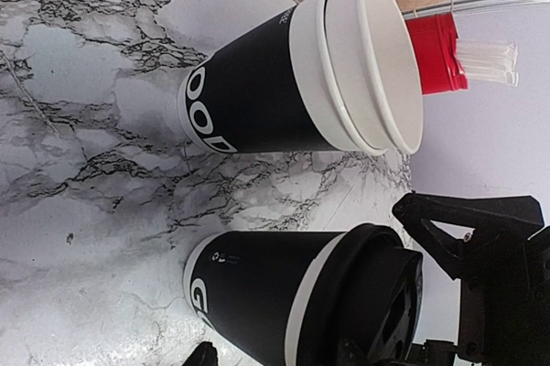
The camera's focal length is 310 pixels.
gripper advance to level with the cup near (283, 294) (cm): 2.6
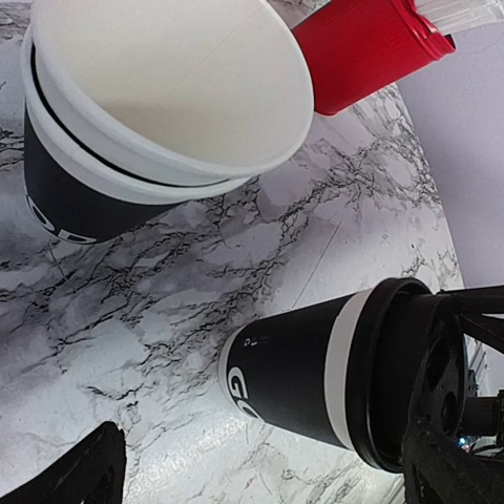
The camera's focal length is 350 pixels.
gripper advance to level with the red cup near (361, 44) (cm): 25.3
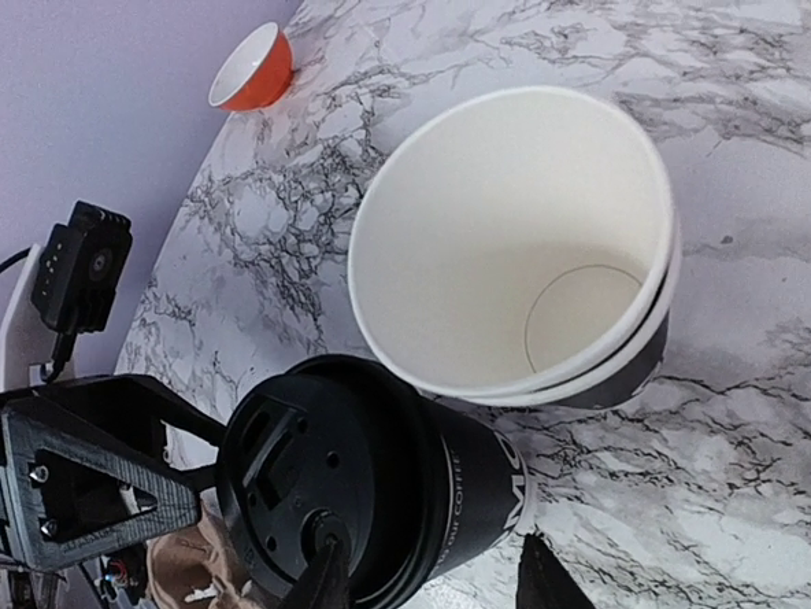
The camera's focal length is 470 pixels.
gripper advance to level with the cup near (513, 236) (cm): 11.0
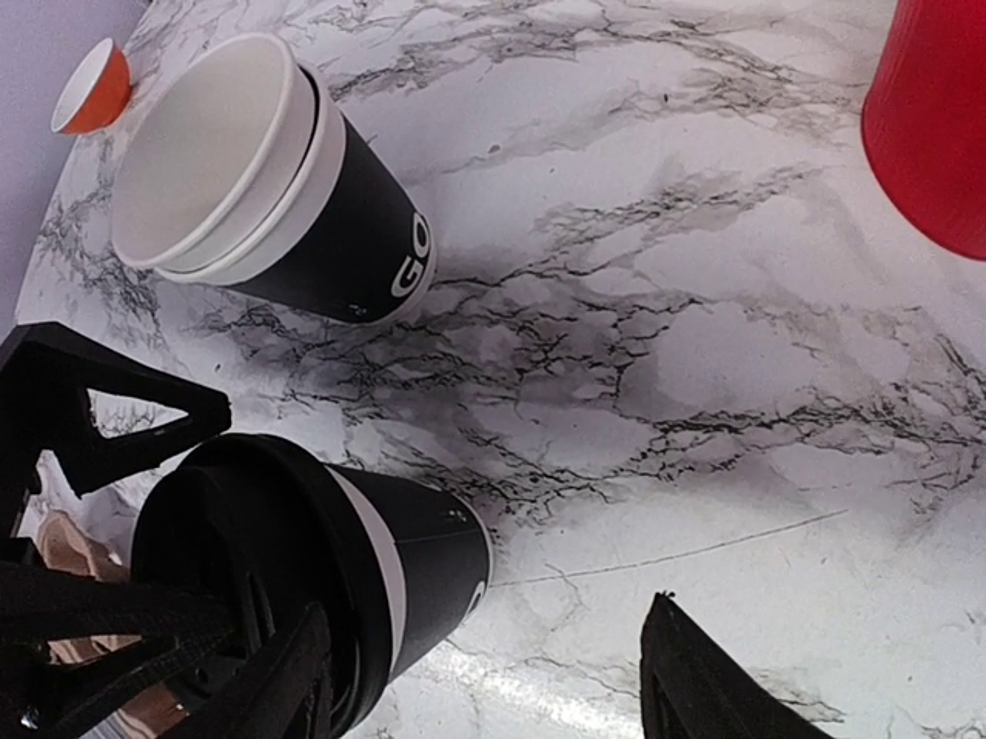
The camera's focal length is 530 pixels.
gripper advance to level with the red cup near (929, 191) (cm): 9.7
